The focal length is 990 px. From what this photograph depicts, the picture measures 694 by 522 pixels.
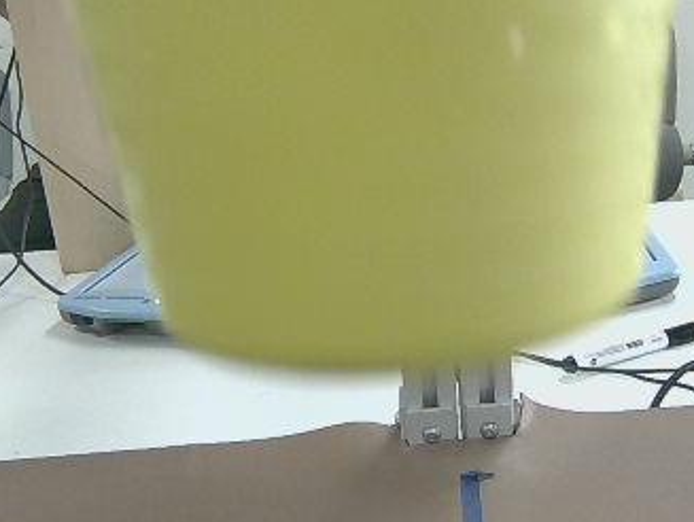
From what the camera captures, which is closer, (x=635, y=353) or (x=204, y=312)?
(x=204, y=312)

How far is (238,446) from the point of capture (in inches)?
23.53

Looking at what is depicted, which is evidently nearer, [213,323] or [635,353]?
[213,323]

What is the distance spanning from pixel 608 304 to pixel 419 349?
6.0 centimetres

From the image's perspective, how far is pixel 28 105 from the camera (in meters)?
1.171

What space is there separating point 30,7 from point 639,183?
0.998 m

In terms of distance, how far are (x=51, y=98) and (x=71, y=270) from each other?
0.691ft

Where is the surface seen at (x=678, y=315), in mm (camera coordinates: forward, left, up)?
(947, -325, -53)

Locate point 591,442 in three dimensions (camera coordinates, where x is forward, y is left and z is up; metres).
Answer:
(0.559, -0.140, -0.104)

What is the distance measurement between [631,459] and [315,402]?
1.208 feet

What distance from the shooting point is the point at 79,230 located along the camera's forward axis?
4.005 feet

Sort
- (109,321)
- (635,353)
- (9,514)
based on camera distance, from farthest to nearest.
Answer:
(109,321), (635,353), (9,514)

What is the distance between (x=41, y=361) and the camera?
3.266ft

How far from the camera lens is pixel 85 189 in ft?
3.936

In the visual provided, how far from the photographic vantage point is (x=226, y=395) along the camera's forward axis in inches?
34.80

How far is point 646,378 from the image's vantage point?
2.693 ft

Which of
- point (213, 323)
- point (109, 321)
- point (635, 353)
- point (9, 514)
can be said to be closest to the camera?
point (213, 323)

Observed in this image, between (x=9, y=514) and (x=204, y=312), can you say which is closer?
(x=204, y=312)

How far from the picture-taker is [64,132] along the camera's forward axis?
118.2cm

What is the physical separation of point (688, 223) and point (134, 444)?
2.373 feet

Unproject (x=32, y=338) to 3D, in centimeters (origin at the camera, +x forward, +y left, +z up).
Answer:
(105.4, 32.2, -8.0)

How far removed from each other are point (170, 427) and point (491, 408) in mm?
370

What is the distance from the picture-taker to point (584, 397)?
0.817 metres
